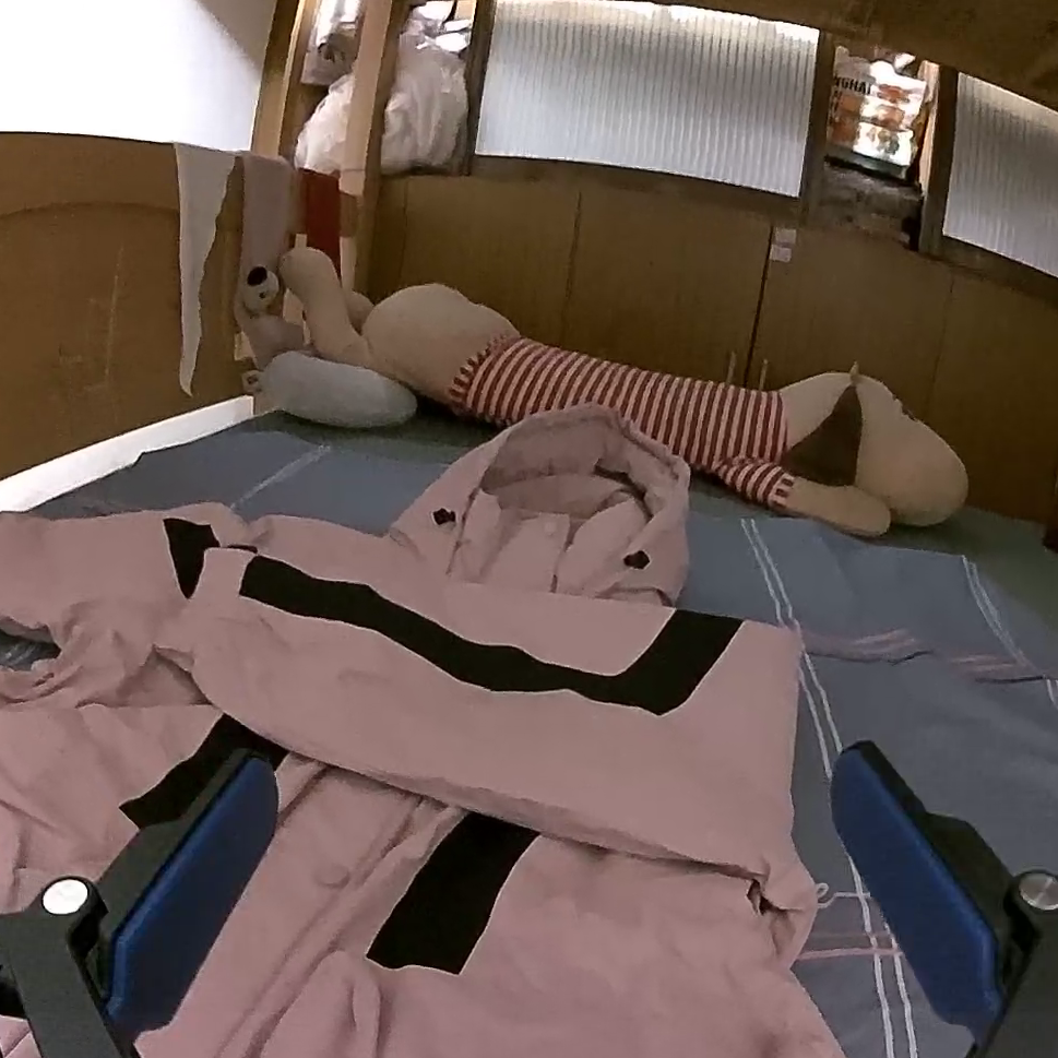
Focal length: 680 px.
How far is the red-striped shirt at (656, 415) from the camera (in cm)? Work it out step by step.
Physical size ≈ 52.0 cm
Edges: (472, 360), (783, 453)
Apparent size = √((783 − 472)² + (453 − 360)²) = 325 px
Depth = focal length × physical size / apparent size = 680 × 52.0 / 325 = 108.8 cm
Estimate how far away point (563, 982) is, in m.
0.25
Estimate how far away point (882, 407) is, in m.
0.97
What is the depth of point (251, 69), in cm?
201.6
